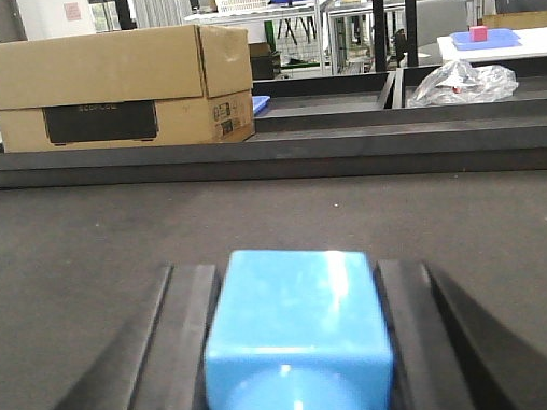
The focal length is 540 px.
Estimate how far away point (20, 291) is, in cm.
73.1
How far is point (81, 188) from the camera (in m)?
1.067
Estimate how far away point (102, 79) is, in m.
1.011
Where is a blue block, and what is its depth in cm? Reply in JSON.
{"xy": [299, 320], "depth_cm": 9.0}
